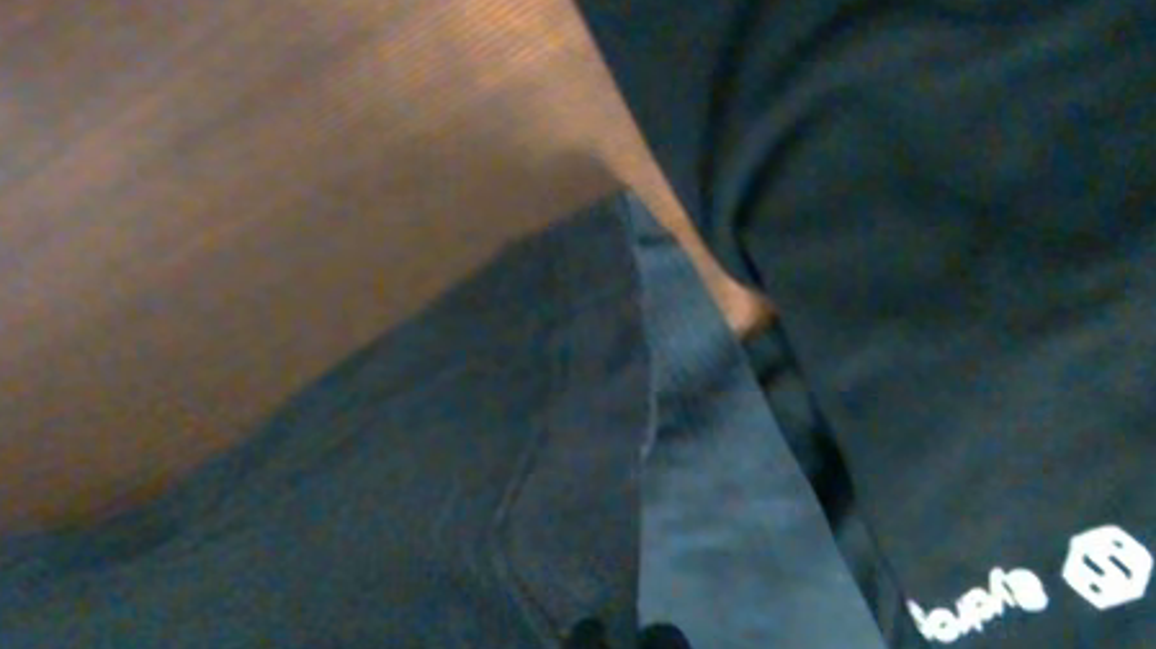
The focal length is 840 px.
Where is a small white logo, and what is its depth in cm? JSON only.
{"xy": [1108, 557], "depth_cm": 25.1}
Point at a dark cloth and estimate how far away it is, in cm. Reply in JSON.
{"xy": [1051, 127], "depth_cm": 23.9}
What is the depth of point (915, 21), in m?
0.244
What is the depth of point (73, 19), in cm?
32.4
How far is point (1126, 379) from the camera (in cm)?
24.2
